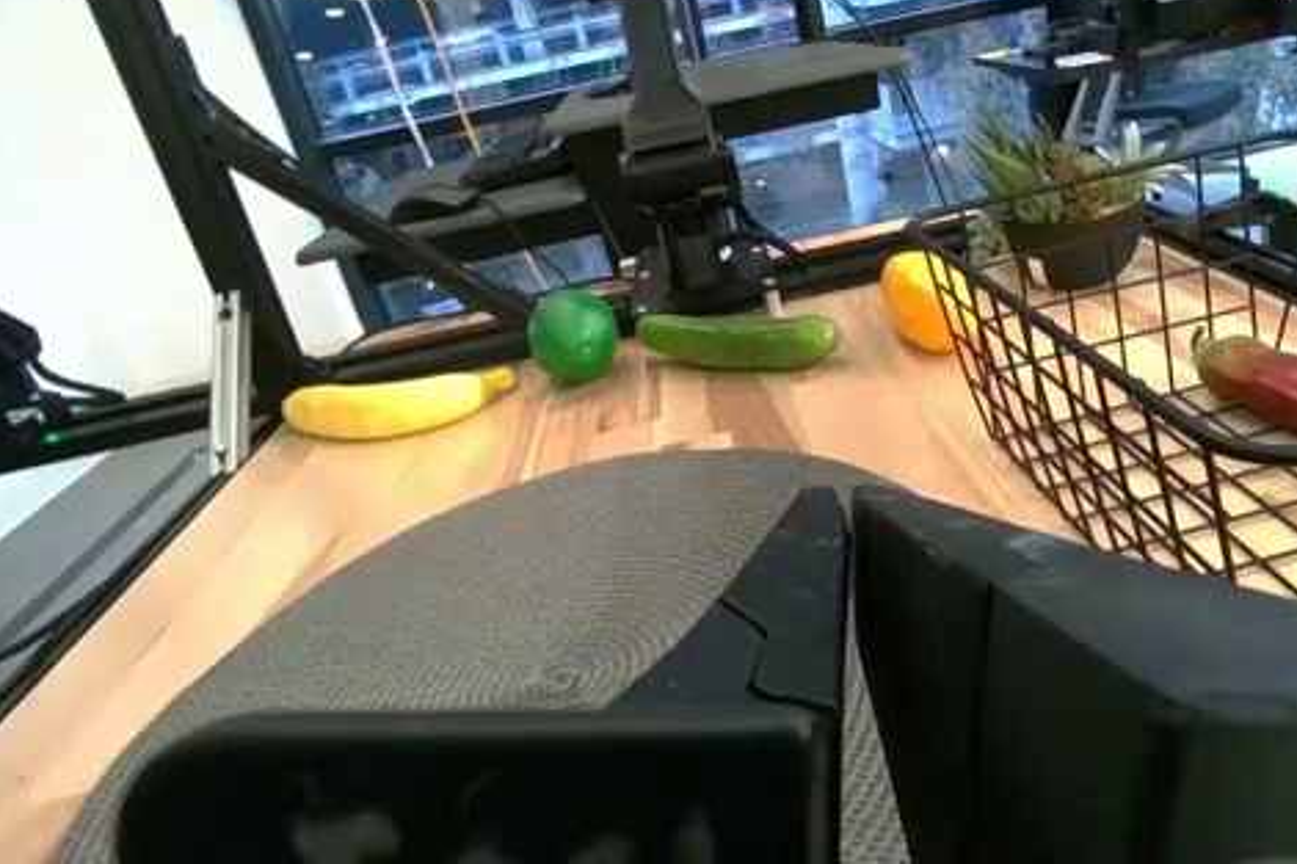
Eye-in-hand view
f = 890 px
Input: If a pointer landed on the small potted plant located at (1066,227) when it was meant for the green lime located at (569,335), which direction would correct it, left or right?
Output: left
Input: In pixel coordinates, is x of the green cucumber located at (710,340) minus x of the small potted plant located at (1066,227) negative or positive?
Output: negative
